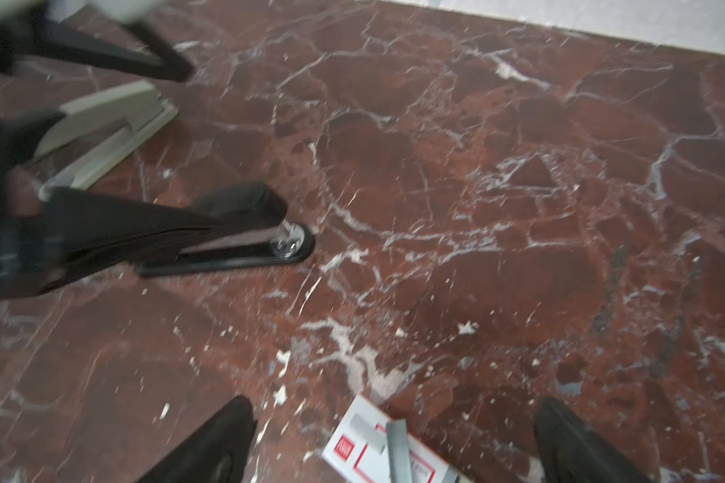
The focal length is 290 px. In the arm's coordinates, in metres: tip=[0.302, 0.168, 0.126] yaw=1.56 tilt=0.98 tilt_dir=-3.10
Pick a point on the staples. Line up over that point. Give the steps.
Staples: pixel (398, 458)
Where the gripper would land: (403, 413)
Error right in the picture: about -0.003 m
Error up in the picture: about -0.023 m
Picture right, in the arm's axes = (cos(yaw), sin(yaw)) = (cos(1.56), sin(1.56)) = (0.011, 1.000)
Picture up, in the arm's axes = (-sin(yaw), cos(yaw)) = (-1.000, 0.011)
Move = error right * picture right + error up * picture up = -0.003 * (0.011, 1.000) + (-0.023) * (-1.000, 0.011) = (0.023, -0.003) m
Target = tip + move = (0.302, 0.168) + (0.023, -0.003) = (0.325, 0.165) m
Length of the move = sqrt(0.023^2 + (-0.003)^2) = 0.023 m
Already lined up (within 0.02 m)? 0.023 >= 0.02, so no
